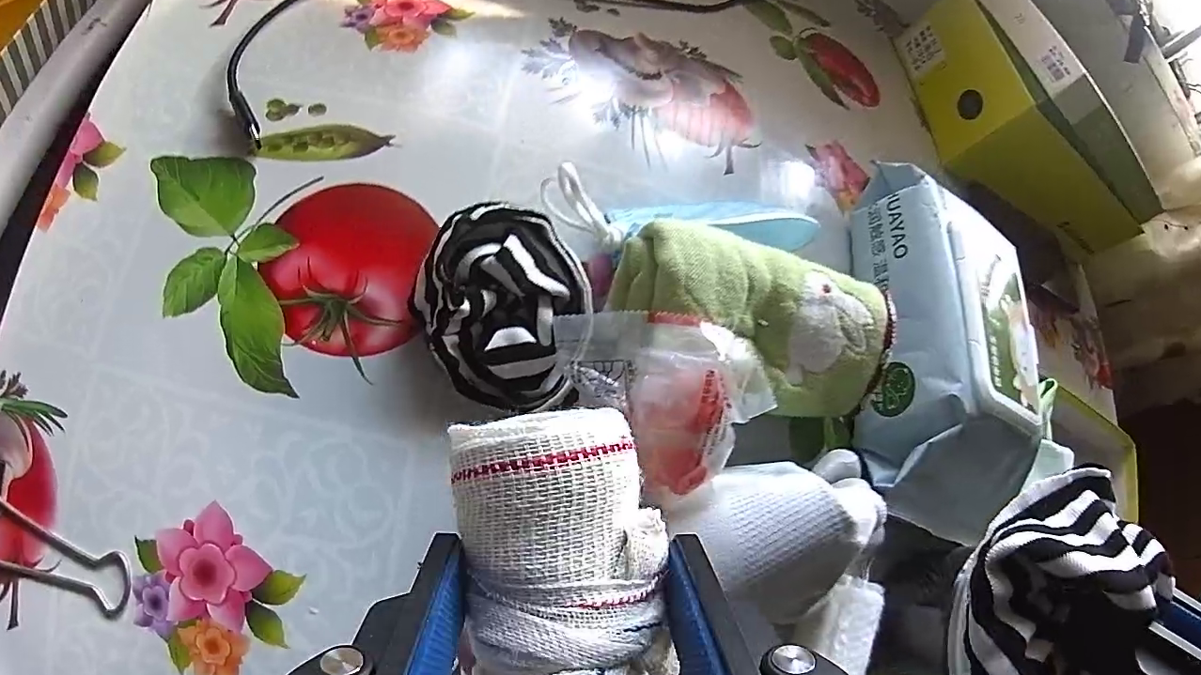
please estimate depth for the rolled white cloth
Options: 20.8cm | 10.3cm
10.3cm

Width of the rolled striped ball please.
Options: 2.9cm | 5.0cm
5.0cm

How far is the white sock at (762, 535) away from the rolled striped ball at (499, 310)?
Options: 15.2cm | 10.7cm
10.7cm

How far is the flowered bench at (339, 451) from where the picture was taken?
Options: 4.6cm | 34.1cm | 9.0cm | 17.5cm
17.5cm

